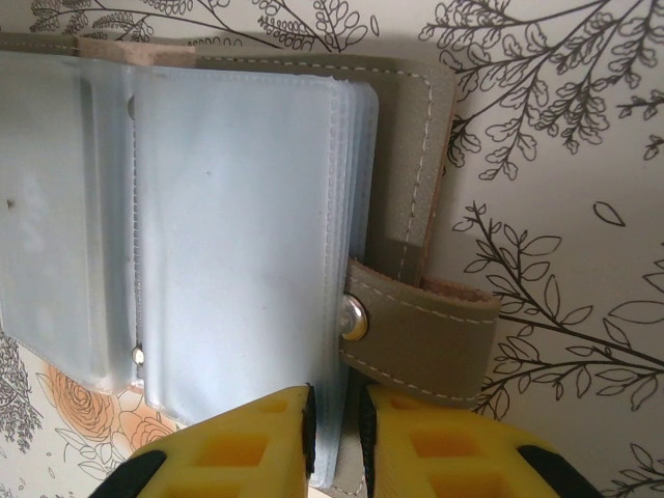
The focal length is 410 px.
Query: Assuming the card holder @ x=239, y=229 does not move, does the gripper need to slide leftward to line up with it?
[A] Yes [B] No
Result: A
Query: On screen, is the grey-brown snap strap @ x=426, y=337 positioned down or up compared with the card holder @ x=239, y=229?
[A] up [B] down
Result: B
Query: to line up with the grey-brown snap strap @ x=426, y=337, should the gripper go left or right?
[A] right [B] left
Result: A
